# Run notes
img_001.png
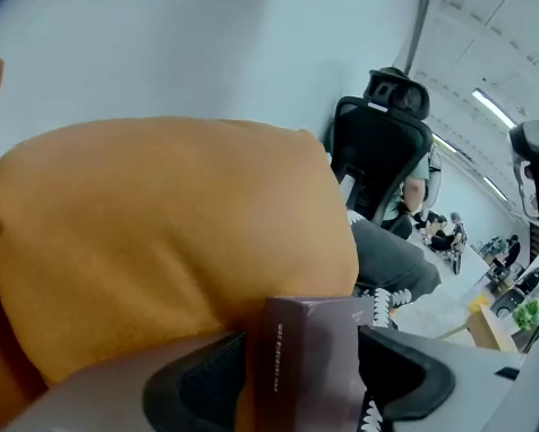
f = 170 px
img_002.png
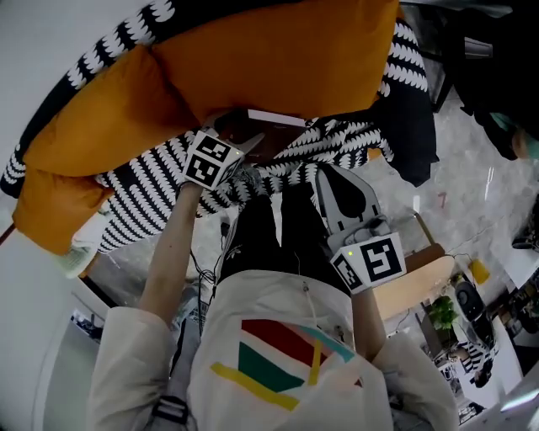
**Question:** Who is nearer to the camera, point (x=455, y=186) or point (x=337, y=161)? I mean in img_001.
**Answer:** Point (x=337, y=161)

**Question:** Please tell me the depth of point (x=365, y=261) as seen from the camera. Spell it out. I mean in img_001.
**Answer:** Forty-one centimetres

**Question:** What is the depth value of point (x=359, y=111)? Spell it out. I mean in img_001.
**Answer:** Seventy centimetres

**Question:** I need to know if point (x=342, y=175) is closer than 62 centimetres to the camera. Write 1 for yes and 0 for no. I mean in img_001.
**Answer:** 0

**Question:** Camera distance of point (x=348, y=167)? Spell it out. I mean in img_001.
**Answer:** Eighty-one centimetres

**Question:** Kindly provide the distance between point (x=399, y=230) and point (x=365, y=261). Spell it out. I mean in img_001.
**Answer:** Seventy-nine centimetres

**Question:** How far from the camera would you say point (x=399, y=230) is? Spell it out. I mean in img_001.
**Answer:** Ninety-four centimetres

